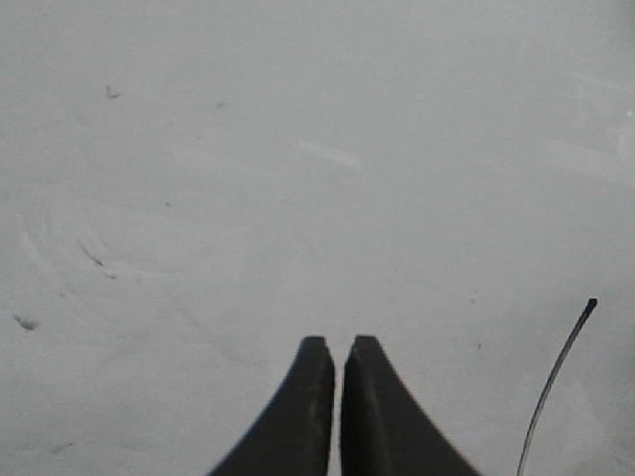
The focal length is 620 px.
between the board at (x=318, y=114) and the stroke at (x=546, y=391) which is further from camera stroke
between the spot at pixel (x=535, y=13) and the spot at pixel (x=221, y=76) which is further from camera spot at pixel (x=535, y=13)
between the spot at pixel (x=509, y=123) and the spot at pixel (x=227, y=52) which is further from camera spot at pixel (x=509, y=123)
